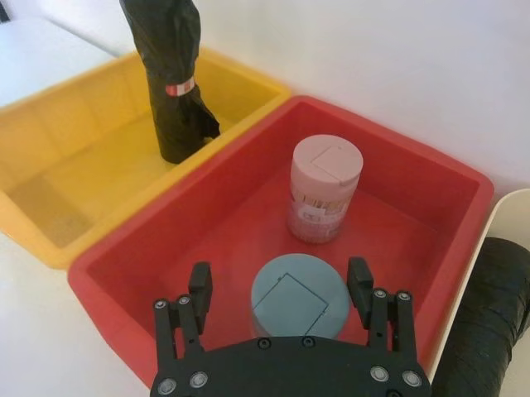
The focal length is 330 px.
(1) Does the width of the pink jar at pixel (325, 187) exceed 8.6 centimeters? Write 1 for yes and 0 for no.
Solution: 0
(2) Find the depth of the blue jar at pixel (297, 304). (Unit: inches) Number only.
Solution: 6.2
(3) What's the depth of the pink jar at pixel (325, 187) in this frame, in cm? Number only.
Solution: 22.0
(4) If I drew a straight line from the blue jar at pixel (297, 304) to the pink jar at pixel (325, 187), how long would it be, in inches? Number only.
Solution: 3.5
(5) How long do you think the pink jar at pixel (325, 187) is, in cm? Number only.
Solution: 8.9
